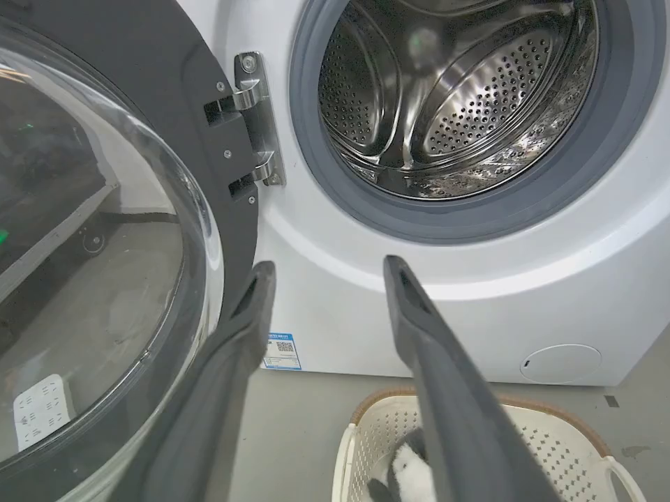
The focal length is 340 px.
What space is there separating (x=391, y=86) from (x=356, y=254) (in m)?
0.413

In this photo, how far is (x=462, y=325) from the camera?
501mm

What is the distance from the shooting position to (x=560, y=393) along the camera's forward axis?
1.951ft

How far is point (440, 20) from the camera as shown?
2.051 feet

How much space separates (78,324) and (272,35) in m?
0.329

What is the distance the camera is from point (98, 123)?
21.0 centimetres

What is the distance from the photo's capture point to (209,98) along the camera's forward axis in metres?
0.303

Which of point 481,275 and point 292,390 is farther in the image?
point 292,390

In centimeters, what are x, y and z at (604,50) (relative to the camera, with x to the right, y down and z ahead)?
(26.7, -19.9, 33.9)

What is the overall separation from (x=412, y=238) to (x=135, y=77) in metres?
0.339

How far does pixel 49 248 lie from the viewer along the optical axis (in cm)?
25.7

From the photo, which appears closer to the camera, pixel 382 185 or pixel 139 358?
pixel 139 358

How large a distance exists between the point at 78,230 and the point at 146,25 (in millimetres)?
162

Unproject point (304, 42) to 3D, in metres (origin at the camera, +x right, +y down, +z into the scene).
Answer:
(-0.029, -0.201, 0.335)

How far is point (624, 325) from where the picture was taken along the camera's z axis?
0.476 metres

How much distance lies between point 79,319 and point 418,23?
692 mm

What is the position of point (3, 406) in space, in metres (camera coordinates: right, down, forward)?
(-0.286, 0.134, 0.274)

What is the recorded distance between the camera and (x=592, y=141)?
1.215 ft

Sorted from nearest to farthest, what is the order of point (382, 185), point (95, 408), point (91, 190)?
1. point (91, 190)
2. point (95, 408)
3. point (382, 185)

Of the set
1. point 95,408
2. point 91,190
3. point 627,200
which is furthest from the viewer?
point 627,200

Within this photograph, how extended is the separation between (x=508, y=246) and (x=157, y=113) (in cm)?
41.2

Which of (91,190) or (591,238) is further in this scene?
(591,238)

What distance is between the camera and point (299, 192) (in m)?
0.436
